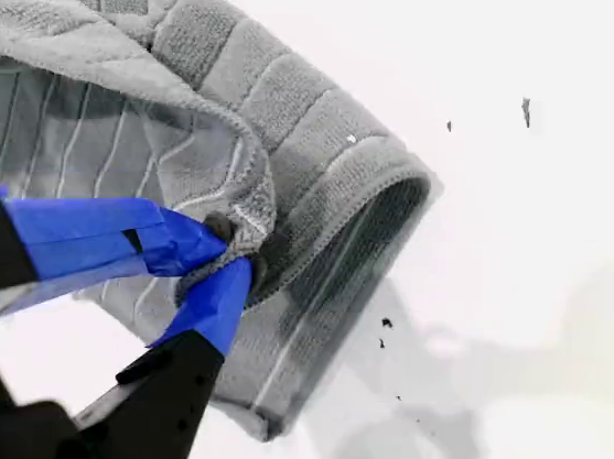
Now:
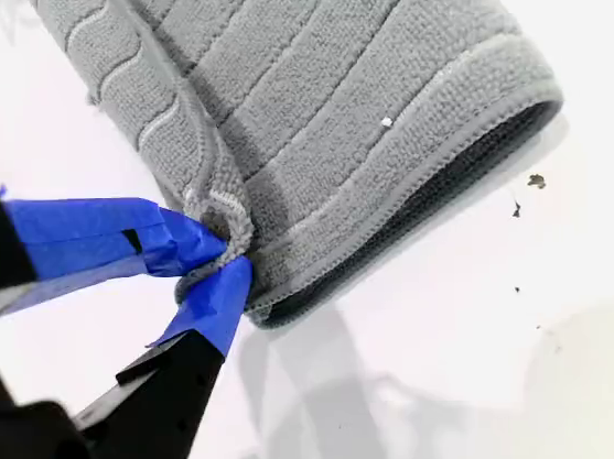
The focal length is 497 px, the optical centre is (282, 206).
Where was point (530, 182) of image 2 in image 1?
[382, 321]
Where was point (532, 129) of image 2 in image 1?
[372, 286]
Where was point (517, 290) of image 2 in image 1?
[398, 397]
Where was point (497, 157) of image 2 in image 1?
[356, 309]
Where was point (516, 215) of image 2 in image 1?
[380, 344]
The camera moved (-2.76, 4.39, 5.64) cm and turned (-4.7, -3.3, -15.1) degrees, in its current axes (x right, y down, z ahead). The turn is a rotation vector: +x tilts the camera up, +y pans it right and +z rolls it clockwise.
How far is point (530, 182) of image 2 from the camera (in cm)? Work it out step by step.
In image 1: (382, 321)
Lens distortion: small
Without the rotation = (382, 321) rotated by (4.7, 3.3, 15.1) degrees = (382, 306)
Shift in x = 382 - 530 = -148 px
Pixels from centre = 382 - 282 = 100 px
Depth = (focal length × move right - pixels from centre × move ahead) / shift = (497 × (-2.76) - 100 × 5.64) / (-148) = (-1371.72 - 564) / (-148) = -1935.72 / (-148) = 13.1 cm
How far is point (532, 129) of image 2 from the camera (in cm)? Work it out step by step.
In image 1: (372, 286)
Lens distortion: small
Without the rotation = (372, 286) rotated by (4.7, 3.3, 15.1) degrees = (382, 270)
Shift in x = 382 - 532 = -150 px
Pixels from centre = 382 - 282 = 100 px
Depth = (focal length × move right - pixels from centre × move ahead) / shift = (497 × (-2.76) - 100 × 5.64) / (-150) = (-1371.72 - 564) / (-150) = -1935.72 / (-150) = 12.9 cm
